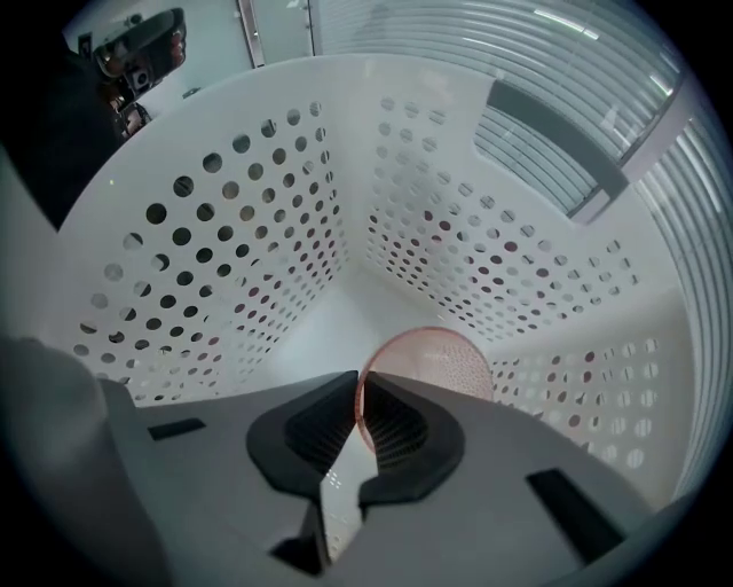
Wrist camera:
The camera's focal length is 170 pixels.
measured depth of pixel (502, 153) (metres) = 0.27
